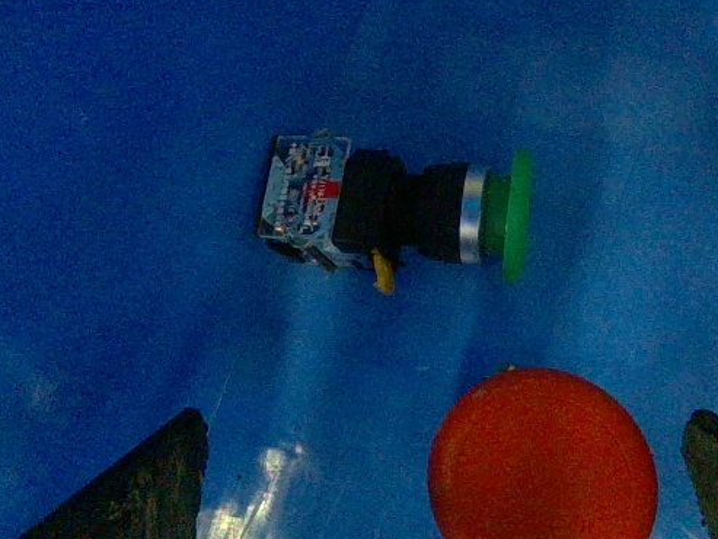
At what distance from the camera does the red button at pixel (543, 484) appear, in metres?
Approx. 0.089 m
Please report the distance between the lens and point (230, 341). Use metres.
Approx. 0.190 m
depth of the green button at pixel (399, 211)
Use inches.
Approx. 6.8 in
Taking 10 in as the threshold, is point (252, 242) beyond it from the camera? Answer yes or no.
No
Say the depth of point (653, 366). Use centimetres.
Approx. 16.8 cm
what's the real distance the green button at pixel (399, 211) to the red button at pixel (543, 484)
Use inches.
Approx. 3.9 in
